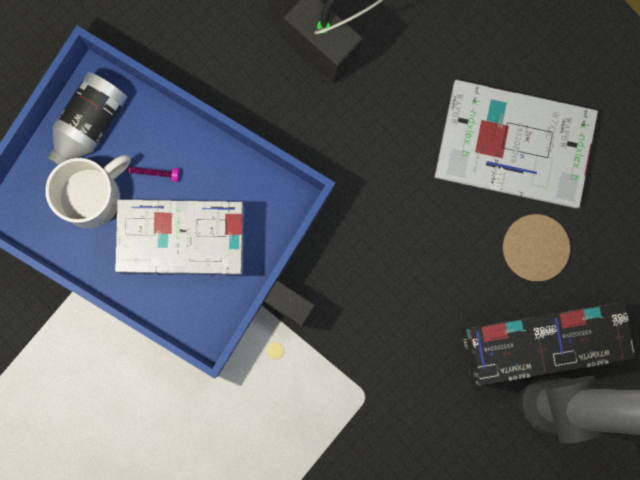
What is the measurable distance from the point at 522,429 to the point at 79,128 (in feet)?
2.368

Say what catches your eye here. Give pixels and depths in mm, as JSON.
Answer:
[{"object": "bottle", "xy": [85, 118], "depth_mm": 1422}]

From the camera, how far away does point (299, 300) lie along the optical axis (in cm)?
140.4

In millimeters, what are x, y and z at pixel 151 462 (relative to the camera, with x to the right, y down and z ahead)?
(-227, 300, 1449)

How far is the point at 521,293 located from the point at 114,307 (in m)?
0.554

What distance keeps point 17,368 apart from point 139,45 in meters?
0.474

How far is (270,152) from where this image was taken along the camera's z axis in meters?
1.425

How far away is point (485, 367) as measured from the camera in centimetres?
140.6

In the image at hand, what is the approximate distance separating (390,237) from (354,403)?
0.233m

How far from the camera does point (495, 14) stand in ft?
4.987

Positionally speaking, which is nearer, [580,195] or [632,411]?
[632,411]

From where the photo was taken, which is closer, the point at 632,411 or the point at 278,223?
the point at 632,411

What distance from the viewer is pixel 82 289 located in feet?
4.567

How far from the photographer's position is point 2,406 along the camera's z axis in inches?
57.05

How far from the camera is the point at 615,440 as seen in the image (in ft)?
4.835

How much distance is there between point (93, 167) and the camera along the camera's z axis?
1.441 metres

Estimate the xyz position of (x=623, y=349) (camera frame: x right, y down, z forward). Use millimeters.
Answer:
(399, 144, 1414)

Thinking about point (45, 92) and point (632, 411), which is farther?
point (45, 92)
